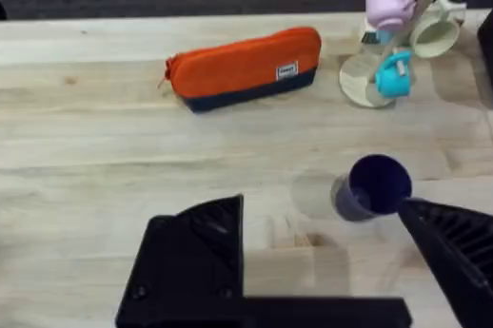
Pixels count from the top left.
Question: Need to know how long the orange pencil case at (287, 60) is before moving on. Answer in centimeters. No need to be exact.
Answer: 23cm.

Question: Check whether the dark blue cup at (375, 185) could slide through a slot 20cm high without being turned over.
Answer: Yep.

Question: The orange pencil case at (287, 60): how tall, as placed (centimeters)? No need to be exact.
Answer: 10cm.

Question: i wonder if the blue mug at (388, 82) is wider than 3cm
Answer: Yep.

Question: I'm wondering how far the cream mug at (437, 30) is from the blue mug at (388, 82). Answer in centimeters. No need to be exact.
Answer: 8cm.

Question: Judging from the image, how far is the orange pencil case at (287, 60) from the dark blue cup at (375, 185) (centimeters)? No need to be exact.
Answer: 22cm.

